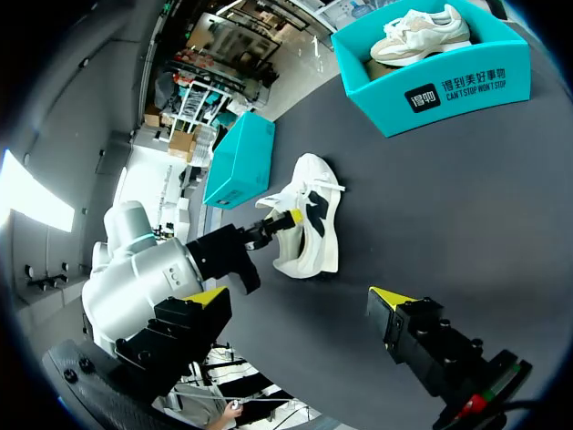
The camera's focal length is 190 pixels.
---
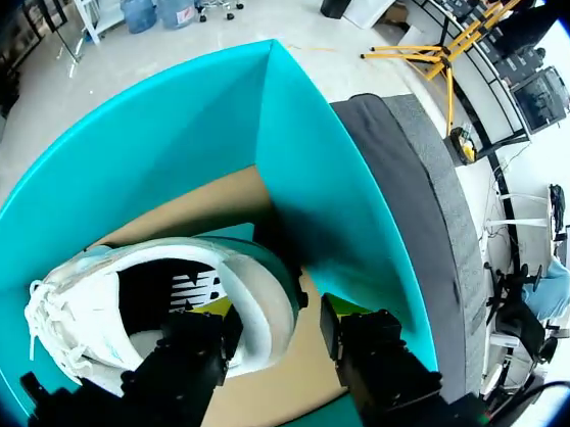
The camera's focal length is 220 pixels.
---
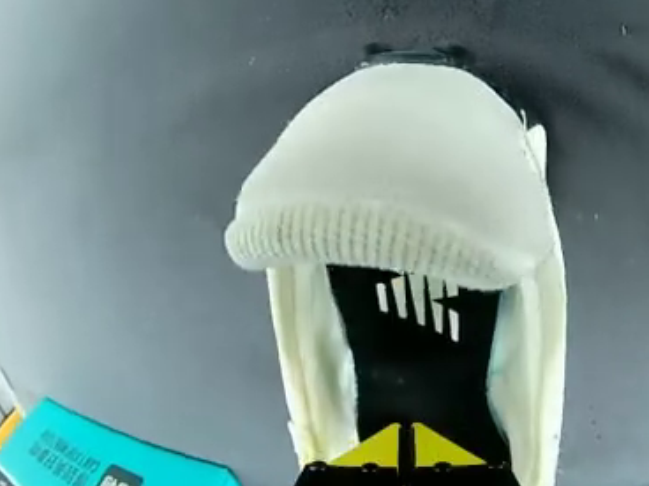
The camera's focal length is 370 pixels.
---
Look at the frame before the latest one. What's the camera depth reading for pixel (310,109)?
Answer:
8.1 centimetres.
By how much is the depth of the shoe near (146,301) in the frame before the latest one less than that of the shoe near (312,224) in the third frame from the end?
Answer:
23.9 centimetres.
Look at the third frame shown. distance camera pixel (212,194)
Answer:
18.5 centimetres.
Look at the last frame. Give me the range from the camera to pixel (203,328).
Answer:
22.1 centimetres.
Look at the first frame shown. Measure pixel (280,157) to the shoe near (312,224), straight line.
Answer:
36.1 centimetres.
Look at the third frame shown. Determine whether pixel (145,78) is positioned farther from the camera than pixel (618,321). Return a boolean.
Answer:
True
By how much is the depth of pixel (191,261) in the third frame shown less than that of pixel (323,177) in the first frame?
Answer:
18.4 centimetres.
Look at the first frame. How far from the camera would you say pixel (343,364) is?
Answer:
29.6 centimetres.
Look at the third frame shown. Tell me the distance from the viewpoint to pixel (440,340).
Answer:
13.1 centimetres.
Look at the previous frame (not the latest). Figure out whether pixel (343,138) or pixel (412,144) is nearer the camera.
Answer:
Pixel (343,138).
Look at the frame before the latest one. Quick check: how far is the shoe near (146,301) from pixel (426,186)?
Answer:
33.7 centimetres.
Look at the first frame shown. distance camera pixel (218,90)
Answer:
268.6 centimetres.
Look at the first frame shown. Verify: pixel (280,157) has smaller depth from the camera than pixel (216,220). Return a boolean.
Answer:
True
